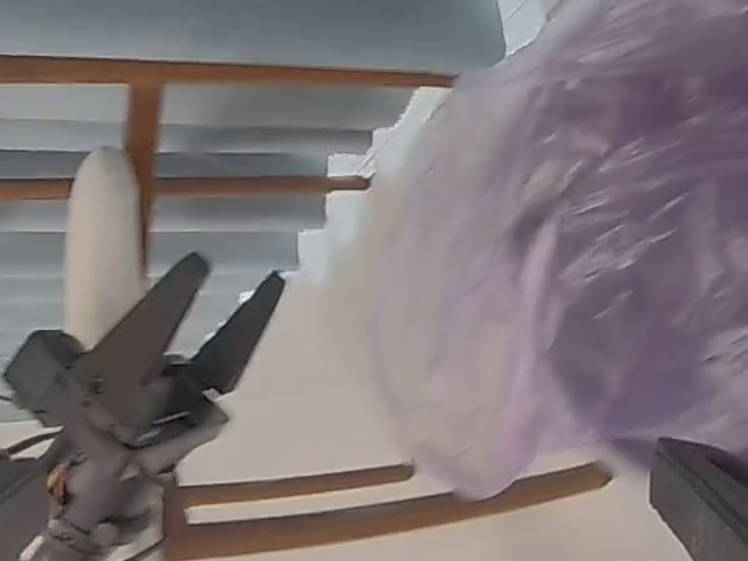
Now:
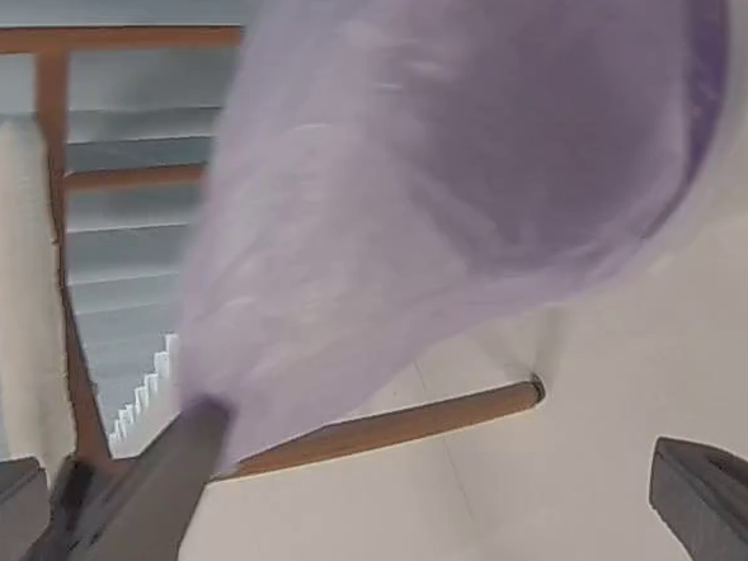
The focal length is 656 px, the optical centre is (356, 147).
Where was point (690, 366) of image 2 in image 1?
out of view
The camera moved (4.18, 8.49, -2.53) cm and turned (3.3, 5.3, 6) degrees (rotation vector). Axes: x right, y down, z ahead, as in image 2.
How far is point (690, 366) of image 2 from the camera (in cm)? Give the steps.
Match in image 1: out of view, so can't triangulate
Depth ≈ 45.2 cm
